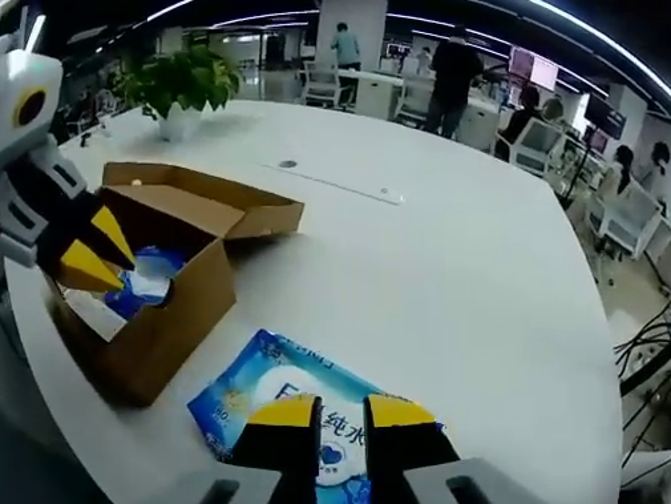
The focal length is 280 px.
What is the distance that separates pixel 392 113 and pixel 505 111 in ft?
4.251

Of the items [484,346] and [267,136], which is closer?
[484,346]

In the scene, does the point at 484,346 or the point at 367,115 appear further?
the point at 367,115

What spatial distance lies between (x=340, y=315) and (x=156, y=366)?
0.195 meters

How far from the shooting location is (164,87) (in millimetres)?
567

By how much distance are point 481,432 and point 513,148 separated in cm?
242.3

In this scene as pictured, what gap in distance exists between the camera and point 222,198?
16.58 inches

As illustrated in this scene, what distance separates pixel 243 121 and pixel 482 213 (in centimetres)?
80.3

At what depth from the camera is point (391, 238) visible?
1.337 feet

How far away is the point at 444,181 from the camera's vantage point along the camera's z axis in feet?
1.963

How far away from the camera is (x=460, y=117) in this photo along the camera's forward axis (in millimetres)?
2339

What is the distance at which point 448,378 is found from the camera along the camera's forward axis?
0.243 meters

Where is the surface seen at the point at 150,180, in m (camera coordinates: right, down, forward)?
(-0.333, -0.136, 0.416)

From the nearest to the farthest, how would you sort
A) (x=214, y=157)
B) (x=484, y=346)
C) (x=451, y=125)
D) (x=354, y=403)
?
(x=354, y=403) < (x=484, y=346) < (x=214, y=157) < (x=451, y=125)

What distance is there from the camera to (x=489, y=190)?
1.974ft

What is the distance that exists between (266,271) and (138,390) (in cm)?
20.4

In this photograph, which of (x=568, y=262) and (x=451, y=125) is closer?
(x=568, y=262)

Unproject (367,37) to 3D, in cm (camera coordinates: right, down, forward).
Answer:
(59.1, -419.3, 425.8)

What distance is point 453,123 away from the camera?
2382 mm

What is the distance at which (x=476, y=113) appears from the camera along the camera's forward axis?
2.312m

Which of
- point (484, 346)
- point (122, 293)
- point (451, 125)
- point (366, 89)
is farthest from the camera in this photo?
point (366, 89)

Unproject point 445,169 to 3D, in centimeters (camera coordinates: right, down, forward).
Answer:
(28.0, -21.5, 65.9)

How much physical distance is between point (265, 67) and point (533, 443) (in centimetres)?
654.2
